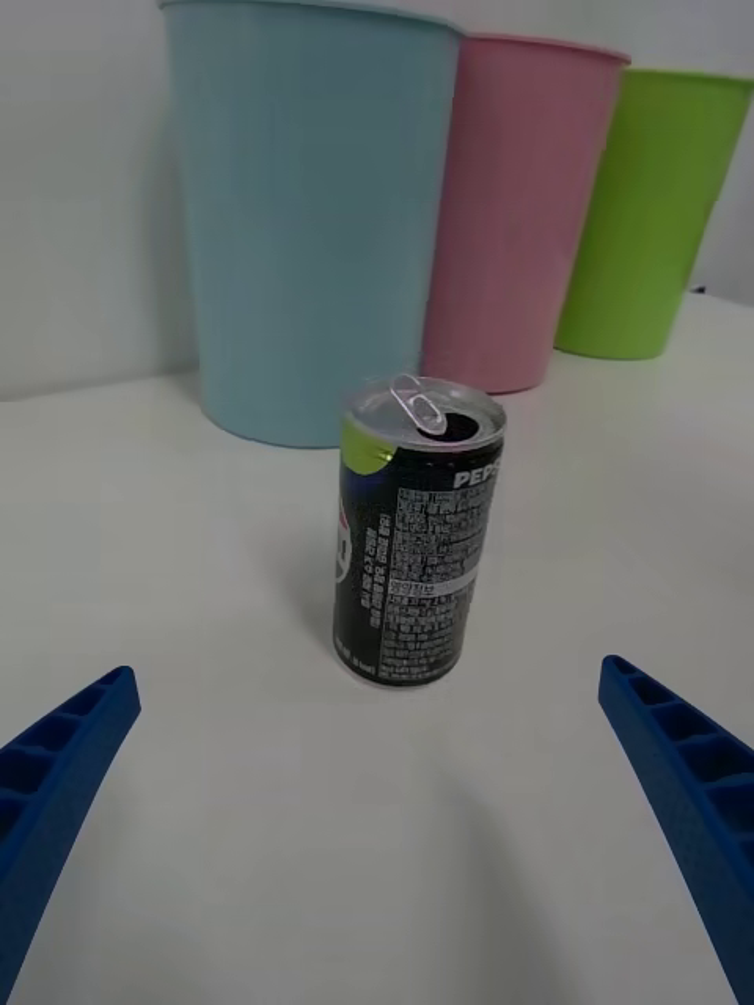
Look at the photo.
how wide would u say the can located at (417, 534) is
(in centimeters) 4.9 cm
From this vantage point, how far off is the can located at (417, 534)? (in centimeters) 19.2 cm
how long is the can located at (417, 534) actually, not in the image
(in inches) 4.4 in
